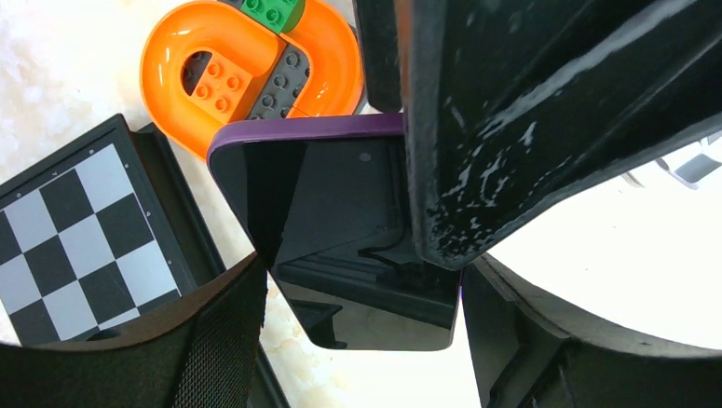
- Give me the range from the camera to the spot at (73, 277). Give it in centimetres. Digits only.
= 28.7
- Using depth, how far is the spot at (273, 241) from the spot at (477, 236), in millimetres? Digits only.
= 71
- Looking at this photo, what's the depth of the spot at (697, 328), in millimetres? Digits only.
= 238
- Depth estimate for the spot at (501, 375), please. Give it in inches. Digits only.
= 4.2
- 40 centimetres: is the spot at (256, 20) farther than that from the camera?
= no
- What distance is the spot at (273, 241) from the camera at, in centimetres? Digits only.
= 12.9
